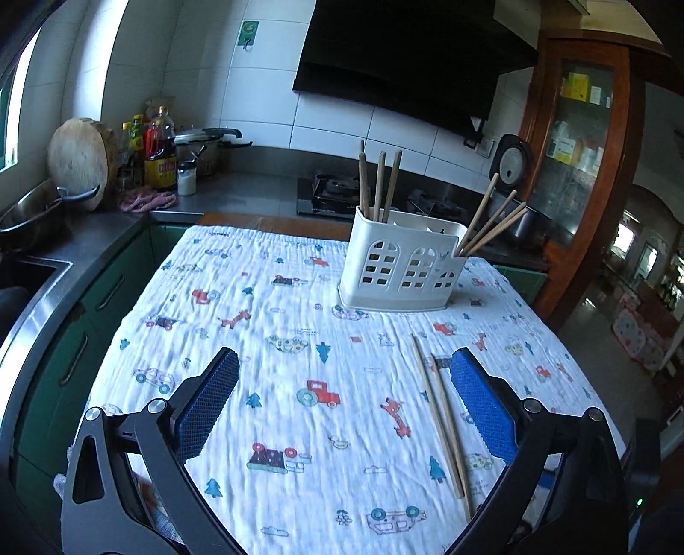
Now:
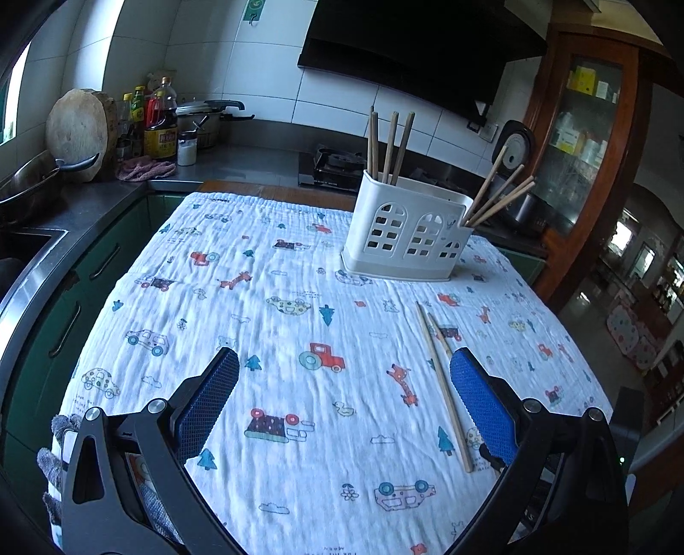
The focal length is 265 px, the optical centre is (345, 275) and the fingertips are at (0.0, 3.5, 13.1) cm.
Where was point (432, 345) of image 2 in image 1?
[426, 377]
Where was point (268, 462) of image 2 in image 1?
[269, 490]
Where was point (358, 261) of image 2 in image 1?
[354, 296]
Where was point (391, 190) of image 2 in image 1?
[383, 227]
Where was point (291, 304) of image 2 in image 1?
[289, 342]
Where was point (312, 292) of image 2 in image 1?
[309, 329]
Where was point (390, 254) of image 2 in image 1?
[384, 288]
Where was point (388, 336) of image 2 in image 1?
[383, 371]
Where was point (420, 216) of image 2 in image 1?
[412, 250]
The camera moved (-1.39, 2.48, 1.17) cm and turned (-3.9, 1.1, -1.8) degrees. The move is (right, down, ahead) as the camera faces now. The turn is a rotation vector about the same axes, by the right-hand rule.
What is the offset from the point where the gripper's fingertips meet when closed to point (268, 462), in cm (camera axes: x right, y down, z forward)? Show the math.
Match in image 1: (269, 490)
Lens distortion: too large to triangulate
Depth by eye ≈ 16.0 cm
Right of the camera ≈ -5.9 cm
Down from the camera ≈ 14.4 cm
Offset = (right, down, depth) - fingertips = (-5.9, 14.4, 16.0) - (0.0, 3.5, 13.1) = (-5.9, 10.9, 2.9) cm
Between the fingers? no
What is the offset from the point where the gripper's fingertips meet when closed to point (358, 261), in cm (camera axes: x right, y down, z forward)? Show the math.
Match in image 1: (354, 296)
Lens distortion: small
Corrected for the turn = (354, 296) rotated by (3.9, -1.1, 1.8) degrees = (349, 278)
Shift in y = 278 - 261 = 17 px
Pixels from centre = 278 - 275 = 3 px
Depth = (focal length * move down - pixels from centre * move ahead) / shift = (265 * 2.48 - 3 * 1.17) / 17 = (657.2 - 3.51) / 17 = 653.69 / 17 = 38.5 cm
Right of the camera ≈ 2.0 cm
Down from the camera ≈ -2.2 cm
Offset = (right, down, depth) - fingertips = (2.0, -2.2, 38.5) - (0.0, 3.5, 13.1) = (2.0, -5.7, 25.4) cm
Between the fingers? no
